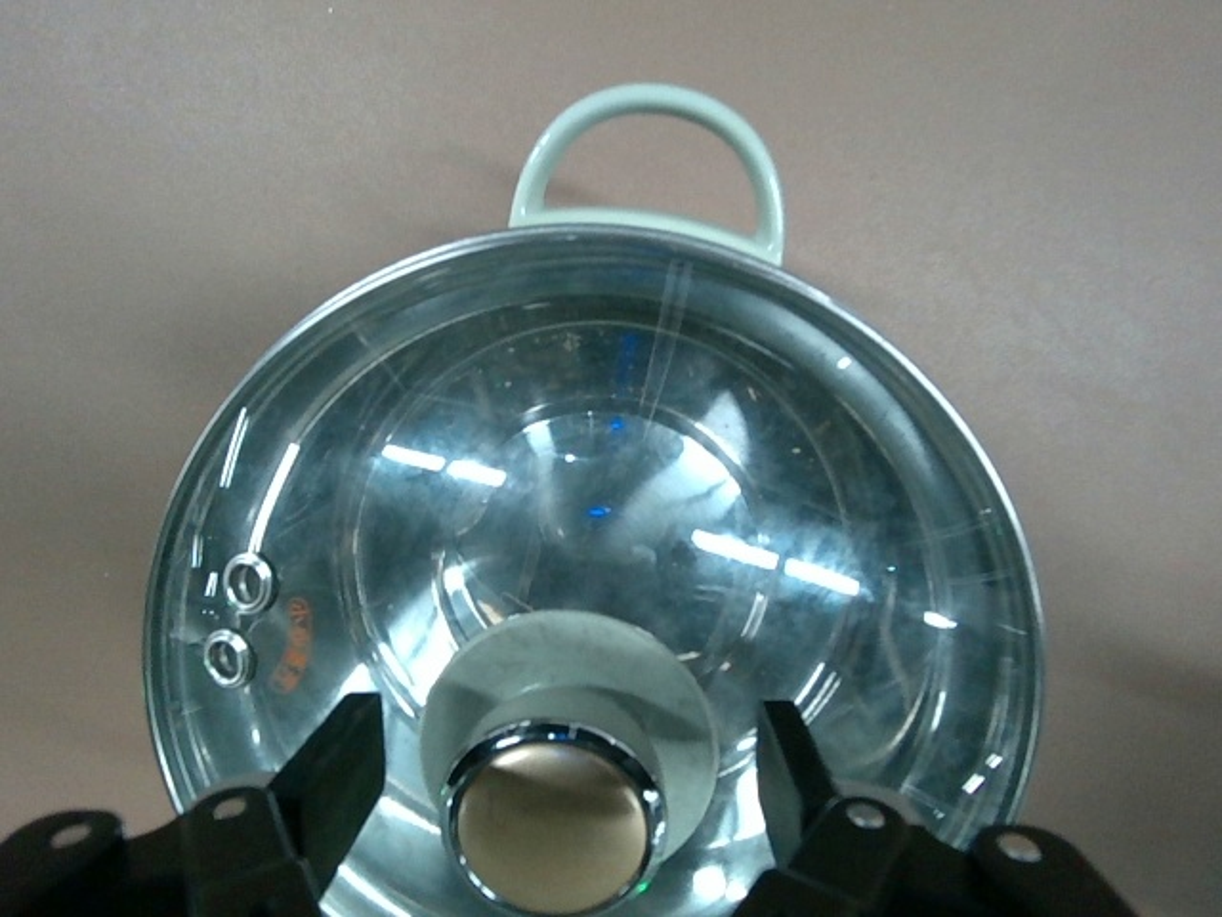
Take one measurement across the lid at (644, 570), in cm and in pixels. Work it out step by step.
Real span: about 22.0 cm
Endpoints: (153, 570), (1030, 570)
Span in the image = 1030 - 153 = 877 px
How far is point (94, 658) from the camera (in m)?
0.351
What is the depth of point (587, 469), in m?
0.214
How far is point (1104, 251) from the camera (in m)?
0.303
